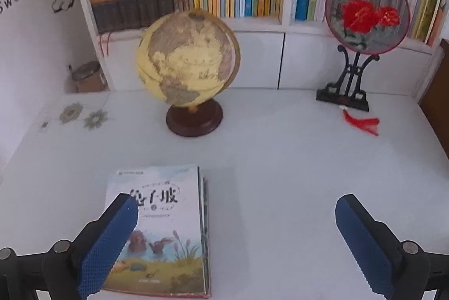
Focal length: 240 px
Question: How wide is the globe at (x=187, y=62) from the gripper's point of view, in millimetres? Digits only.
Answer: 189

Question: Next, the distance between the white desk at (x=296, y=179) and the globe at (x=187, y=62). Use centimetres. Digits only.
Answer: 30.5

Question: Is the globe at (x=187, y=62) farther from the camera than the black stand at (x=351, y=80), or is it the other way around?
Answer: black stand

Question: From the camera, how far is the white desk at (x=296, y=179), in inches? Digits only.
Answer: 18.3

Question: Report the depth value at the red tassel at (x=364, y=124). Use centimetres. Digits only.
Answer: 56.1

